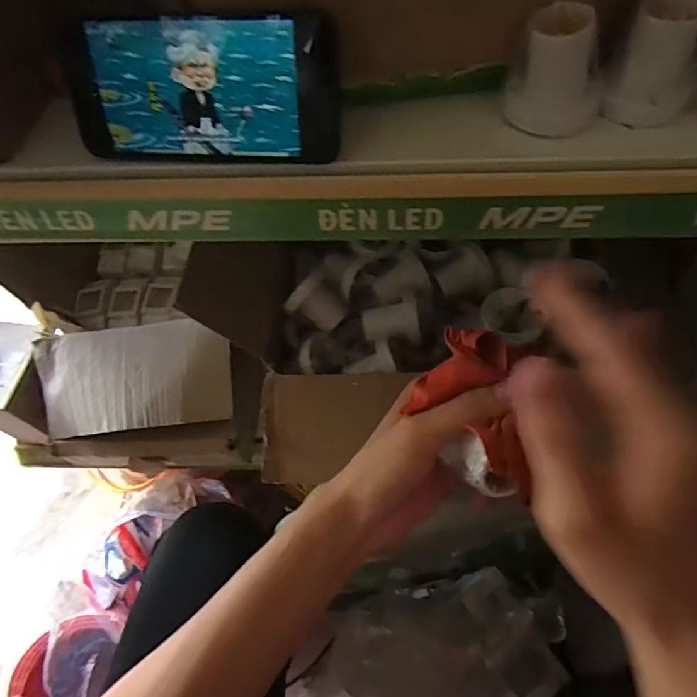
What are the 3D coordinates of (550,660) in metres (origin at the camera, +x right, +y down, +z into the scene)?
(0.201, 0.310, 0.470)

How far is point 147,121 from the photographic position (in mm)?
311

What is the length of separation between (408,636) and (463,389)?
345 millimetres

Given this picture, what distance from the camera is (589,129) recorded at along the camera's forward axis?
1.032 ft

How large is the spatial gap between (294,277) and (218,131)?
197 millimetres

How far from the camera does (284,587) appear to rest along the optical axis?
28.7cm

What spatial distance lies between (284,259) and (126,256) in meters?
0.40

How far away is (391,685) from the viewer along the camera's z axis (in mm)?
472

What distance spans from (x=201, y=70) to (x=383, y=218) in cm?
13.6

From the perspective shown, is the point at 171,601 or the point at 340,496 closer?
the point at 340,496

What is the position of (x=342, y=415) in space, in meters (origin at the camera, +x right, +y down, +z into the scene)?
(-0.005, 0.059, 0.421)

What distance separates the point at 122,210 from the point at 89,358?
1.068 ft

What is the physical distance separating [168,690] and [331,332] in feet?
1.05

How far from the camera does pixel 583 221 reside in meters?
0.31

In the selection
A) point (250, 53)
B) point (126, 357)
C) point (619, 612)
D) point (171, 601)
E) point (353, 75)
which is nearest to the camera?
point (619, 612)

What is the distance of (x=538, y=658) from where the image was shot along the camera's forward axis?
0.46 meters

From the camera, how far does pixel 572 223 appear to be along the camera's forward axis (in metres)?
0.31

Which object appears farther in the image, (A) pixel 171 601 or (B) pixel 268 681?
(A) pixel 171 601

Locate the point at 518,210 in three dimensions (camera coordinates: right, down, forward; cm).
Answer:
(10.8, -8.7, 31.1)

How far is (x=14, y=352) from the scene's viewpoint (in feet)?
2.13

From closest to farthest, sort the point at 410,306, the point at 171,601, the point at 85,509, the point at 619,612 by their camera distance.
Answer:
the point at 619,612 < the point at 171,601 < the point at 410,306 < the point at 85,509

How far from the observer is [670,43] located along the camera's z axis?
0.936ft

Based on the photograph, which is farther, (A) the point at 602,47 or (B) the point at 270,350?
(B) the point at 270,350
